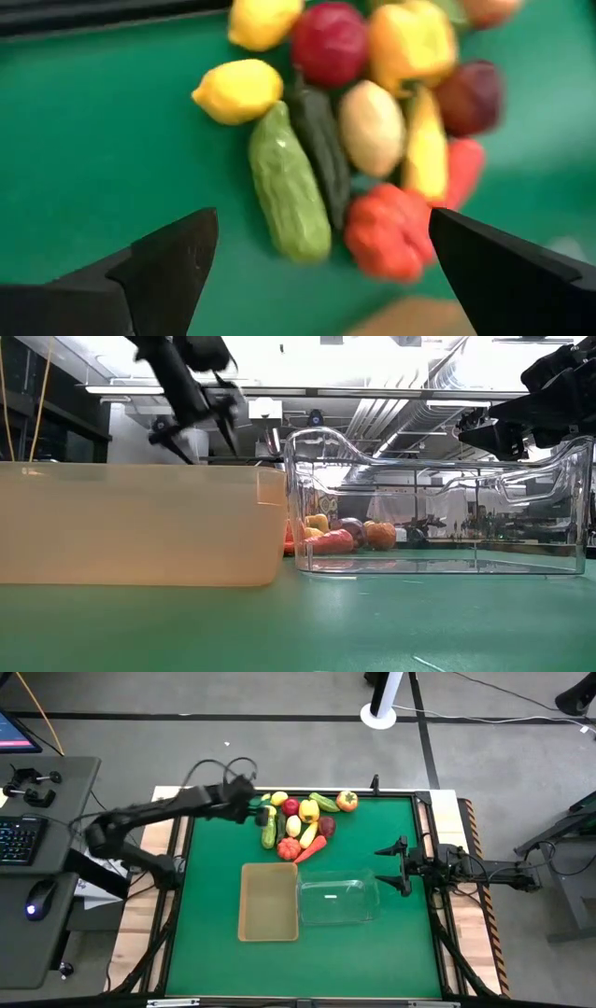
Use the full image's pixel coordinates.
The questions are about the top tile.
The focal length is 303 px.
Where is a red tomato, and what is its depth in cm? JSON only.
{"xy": [390, 231], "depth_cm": 23.8}
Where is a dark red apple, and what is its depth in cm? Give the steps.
Pixel: (328, 42)
Endpoints: (292, 44), (367, 44)
Size in pixels = 367 - 292 = 75 px
True size ~ 6.4 cm
Distance = focal length * true size / size in pixels = 303 * 6.4 / 75 = 25.9 cm
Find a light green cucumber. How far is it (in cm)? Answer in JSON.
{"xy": [286, 182], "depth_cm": 22.6}
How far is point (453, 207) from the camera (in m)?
0.295
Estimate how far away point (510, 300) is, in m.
0.072
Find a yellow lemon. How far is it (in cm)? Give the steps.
Pixel: (237, 91)
Endpoints: (211, 117), (266, 63)
Size in pixels = sqrt((266 - 211)**2 + (117 - 63)**2) = 77 px
True size ~ 6.0 cm
Distance = focal length * true size / size in pixels = 303 * 6.0 / 77 = 23.6 cm
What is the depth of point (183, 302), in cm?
8.1
